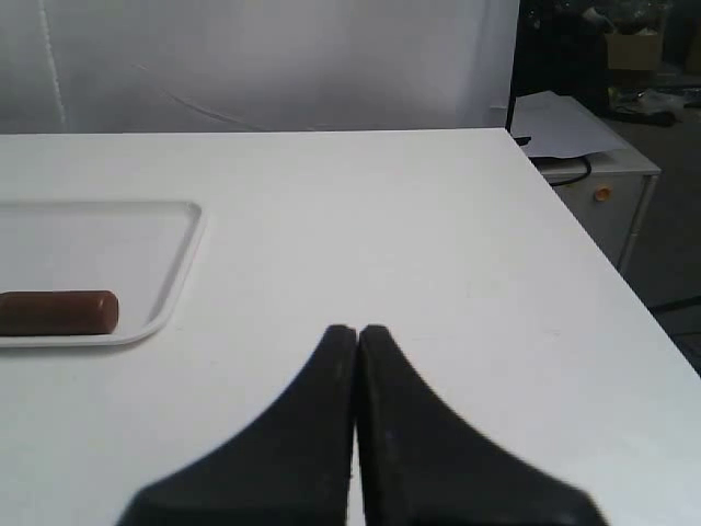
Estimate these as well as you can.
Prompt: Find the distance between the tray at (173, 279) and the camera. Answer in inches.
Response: Looks like 17.3 in.

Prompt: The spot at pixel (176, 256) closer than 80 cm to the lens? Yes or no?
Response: yes

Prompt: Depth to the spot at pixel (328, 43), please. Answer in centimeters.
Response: Close to 72.1 cm.

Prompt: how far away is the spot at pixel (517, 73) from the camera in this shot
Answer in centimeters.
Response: It's roughly 74.6 cm from the lens.

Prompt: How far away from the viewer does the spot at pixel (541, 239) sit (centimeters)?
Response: Somewhere near 50.4 cm.

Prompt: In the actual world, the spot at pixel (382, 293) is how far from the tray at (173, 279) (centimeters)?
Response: They're about 17.0 cm apart.

